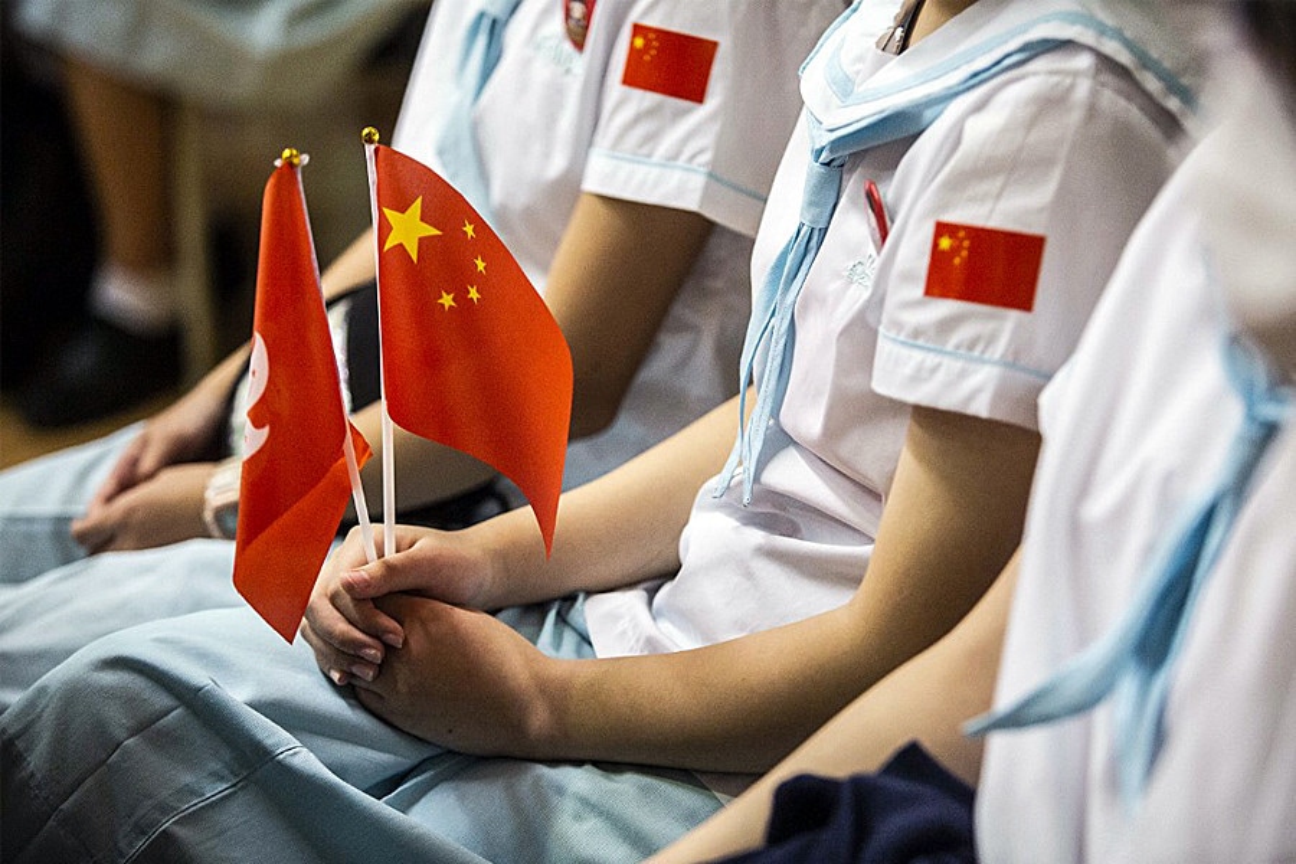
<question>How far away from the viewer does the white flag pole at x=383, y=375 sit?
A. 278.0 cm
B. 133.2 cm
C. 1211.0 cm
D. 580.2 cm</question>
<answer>B.</answer>
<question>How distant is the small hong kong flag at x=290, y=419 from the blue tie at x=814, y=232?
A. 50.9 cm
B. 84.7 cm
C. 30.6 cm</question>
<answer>C.</answer>
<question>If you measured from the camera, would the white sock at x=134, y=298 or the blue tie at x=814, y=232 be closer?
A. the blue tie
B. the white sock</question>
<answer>A.</answer>
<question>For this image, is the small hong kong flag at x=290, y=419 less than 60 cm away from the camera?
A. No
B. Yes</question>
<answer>A.</answer>
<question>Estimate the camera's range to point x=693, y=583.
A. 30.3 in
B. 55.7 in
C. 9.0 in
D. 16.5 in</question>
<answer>B.</answer>
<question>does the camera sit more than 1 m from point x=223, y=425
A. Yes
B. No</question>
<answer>A.</answer>
